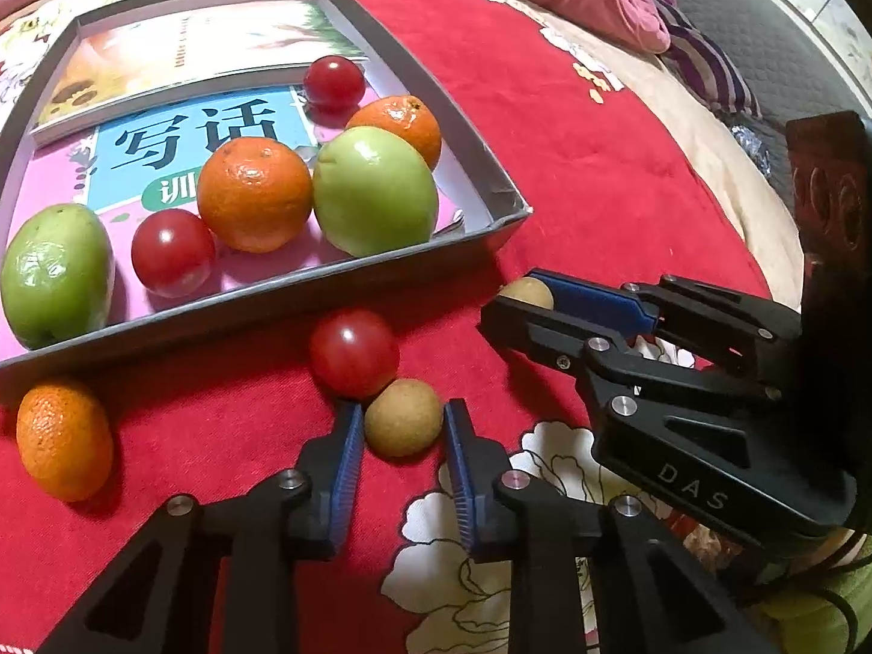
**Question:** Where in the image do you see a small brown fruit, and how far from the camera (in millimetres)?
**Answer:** (403, 418), 112 millimetres

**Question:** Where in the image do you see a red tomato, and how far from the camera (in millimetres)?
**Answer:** (353, 351), 110 millimetres

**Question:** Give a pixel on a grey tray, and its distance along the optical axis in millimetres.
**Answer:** (223, 317), 97 millimetres

